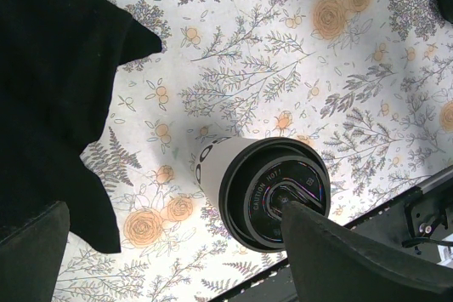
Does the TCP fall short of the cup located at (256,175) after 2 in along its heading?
yes
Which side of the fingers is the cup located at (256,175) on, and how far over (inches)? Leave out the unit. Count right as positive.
2.1
